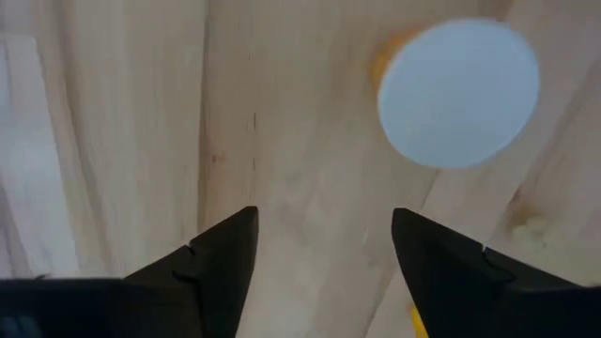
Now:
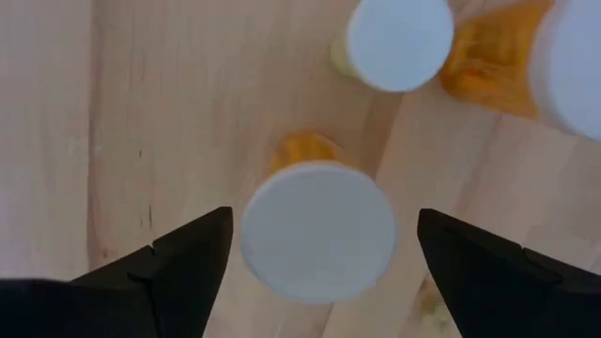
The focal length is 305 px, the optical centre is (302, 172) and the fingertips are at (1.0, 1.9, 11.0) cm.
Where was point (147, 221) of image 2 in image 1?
[252, 124]
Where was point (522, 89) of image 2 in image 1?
out of view
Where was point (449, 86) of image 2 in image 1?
out of view
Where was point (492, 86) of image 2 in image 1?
out of view
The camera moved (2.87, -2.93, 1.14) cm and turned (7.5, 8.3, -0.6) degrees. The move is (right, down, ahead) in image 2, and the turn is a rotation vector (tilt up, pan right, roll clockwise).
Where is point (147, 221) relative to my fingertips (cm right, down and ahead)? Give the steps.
In image 1: (252, 124)
Lens distortion: small
Without the rotation = (252, 124) rotated by (-7.5, -8.3, 0.6) degrees = (206, 163)
Shift in x = 206 - 147 = 59 px
Pixels from centre = 206 - 302 = -96 px
Depth = (focal length * move right - pixels from centre * move ahead) / shift = (305 * 2.87 - (-96) * 1.14) / 59 = (875.35 - (-109.44)) / 59 = 984.79 / 59 = 16.7 cm
Right of the camera = (x - centre x) * depth / focal length = (147 - 302) * 16.7 / 305 = -8.5 cm
Down from the camera = (y - centre y) * depth / focal length = (221 - 172) * 16.7 / 305 = 2.7 cm
Offset = (right, down, depth) - fingertips = (-8.5, 2.7, 16.7) - (1.0, 1.9, 11.0) = (-9.5, 0.8, 5.7) cm
Is that point where the fingertips would close? no
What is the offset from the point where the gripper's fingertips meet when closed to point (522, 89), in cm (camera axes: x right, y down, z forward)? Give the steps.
In image 1: out of view, so can't triangulate
Estimated depth: about 9.1 cm
Right of the camera = (x - centre x) * depth / focal length = (522 - 302) * 9.1 / 305 = 6.6 cm
Down from the camera = (y - centre y) * depth / focal length = (89 - 172) * 9.1 / 305 = -2.5 cm
Offset = (right, down, depth) - fingertips = (6.6, -2.5, 9.1) - (1.0, 1.9, 11.0) = (5.6, -4.4, -1.9) cm
Is that point where the fingertips would close? no
